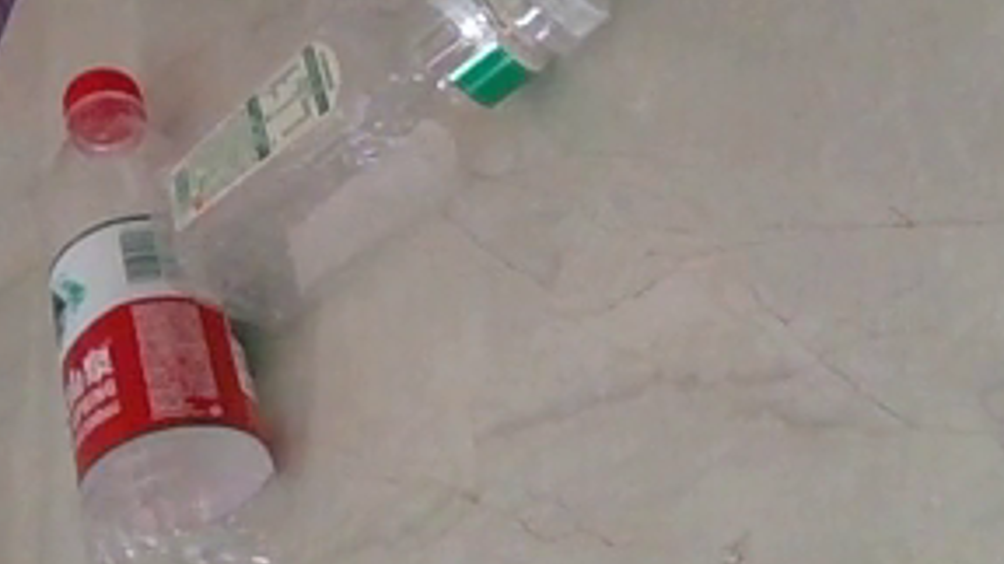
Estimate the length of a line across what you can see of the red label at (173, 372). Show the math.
Actual size ~ 5.8 cm
Edges: (68, 396), (239, 358)
Apparent size = sqrt((239 - 68)**2 + (396 - 358)**2) = 175 px
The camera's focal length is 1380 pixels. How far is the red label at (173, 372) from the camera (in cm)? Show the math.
Depth = focal length * actual size / apparent size = 1380 * 5.8 / 175 = 45.7 cm
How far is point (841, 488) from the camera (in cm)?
32.9
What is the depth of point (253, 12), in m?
0.57
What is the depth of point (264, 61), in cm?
55.3
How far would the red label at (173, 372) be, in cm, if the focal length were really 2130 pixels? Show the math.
Depth = focal length * actual size / apparent size = 2130 * 5.8 / 175 = 70.6 cm
